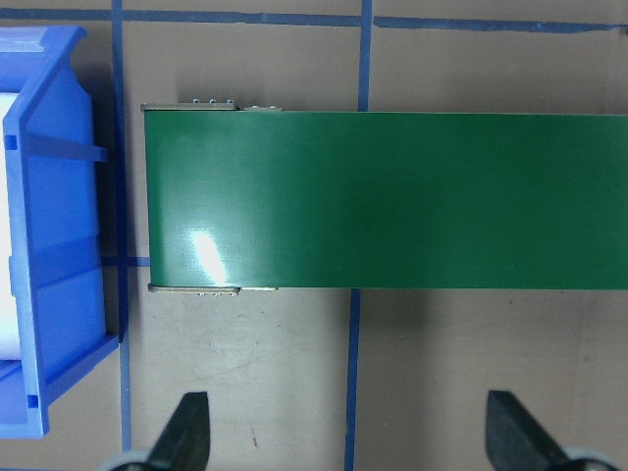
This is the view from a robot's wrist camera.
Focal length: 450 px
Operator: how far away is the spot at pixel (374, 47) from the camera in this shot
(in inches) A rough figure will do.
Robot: 17
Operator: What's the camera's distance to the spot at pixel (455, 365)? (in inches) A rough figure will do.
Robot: 19
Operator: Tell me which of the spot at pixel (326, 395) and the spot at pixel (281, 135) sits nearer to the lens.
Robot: spot at pixel (281, 135)
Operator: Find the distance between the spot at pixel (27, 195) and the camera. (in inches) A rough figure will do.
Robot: 13
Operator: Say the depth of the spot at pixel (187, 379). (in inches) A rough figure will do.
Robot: 19
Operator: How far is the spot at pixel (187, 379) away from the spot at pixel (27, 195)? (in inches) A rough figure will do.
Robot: 10
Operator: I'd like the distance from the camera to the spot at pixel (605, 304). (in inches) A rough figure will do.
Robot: 19
